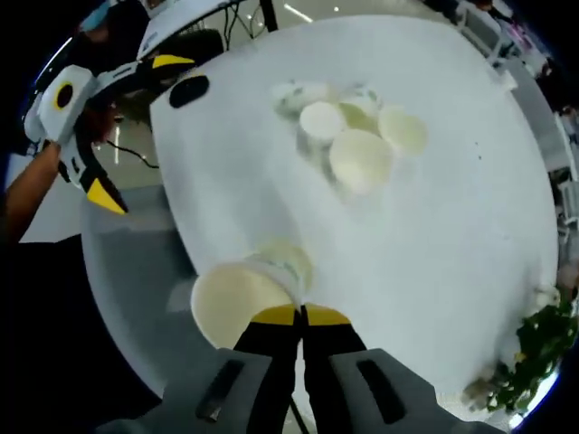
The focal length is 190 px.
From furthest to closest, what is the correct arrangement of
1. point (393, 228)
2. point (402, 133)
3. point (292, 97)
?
point (393, 228), point (292, 97), point (402, 133)

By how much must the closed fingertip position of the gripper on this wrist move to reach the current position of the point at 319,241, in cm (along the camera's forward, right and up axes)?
(14.5, 2.0, 2.5)

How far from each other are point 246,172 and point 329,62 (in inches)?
10.95

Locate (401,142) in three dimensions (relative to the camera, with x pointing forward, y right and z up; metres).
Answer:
(0.195, 0.125, 0.095)

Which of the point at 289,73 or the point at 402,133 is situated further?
the point at 289,73

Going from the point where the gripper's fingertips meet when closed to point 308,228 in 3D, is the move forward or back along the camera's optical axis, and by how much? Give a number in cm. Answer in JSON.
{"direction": "forward", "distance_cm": 14.7}

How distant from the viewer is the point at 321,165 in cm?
27.6

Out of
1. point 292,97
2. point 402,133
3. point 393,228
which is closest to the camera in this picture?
point 402,133

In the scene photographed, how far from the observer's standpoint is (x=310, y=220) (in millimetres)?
275

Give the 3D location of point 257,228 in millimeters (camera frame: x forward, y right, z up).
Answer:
(279, -60, -12)

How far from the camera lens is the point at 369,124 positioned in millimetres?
201

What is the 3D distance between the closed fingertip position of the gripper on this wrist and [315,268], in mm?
145

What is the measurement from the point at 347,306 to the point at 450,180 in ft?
0.942

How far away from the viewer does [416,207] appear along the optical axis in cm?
26.5

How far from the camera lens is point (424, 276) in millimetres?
260

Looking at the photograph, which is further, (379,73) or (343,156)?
(379,73)

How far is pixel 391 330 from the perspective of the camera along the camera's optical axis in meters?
0.260

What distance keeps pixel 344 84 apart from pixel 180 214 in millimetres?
373

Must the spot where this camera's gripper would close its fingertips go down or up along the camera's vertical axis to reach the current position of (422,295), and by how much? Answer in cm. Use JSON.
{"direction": "down", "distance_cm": 7.2}

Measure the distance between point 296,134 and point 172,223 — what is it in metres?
0.274

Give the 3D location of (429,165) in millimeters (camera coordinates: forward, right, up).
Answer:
(265, 226, 94)

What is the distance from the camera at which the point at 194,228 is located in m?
0.285

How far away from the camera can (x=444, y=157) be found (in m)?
0.263

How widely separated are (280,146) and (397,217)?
0.695ft

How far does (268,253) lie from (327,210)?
0.352ft

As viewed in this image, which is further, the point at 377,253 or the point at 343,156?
the point at 377,253

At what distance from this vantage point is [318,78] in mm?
282
